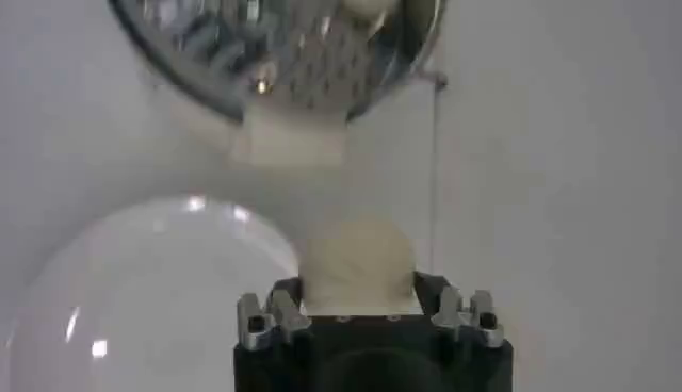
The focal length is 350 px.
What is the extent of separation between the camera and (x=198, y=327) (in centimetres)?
43.1

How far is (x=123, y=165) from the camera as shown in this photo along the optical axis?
1.346 feet

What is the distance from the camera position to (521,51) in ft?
2.284

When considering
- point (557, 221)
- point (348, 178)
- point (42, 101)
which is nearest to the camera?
point (42, 101)

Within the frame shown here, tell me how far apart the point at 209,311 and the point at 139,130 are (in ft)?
0.774

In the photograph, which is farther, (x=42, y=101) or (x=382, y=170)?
(x=382, y=170)

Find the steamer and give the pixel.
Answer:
(278, 51)

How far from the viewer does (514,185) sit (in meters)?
0.680

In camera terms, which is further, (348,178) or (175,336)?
(348,178)

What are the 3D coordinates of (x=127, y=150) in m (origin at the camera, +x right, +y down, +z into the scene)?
(-0.258, -0.062, 0.414)

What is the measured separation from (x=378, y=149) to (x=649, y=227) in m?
0.762

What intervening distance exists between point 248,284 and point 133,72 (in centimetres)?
29.5

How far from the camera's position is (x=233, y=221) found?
0.438 metres

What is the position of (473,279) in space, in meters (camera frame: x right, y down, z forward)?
(0.225, 0.134, 0.617)

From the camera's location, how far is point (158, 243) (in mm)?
408

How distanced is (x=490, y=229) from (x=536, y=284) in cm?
16.0

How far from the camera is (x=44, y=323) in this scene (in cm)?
35.7

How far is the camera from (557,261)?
717mm
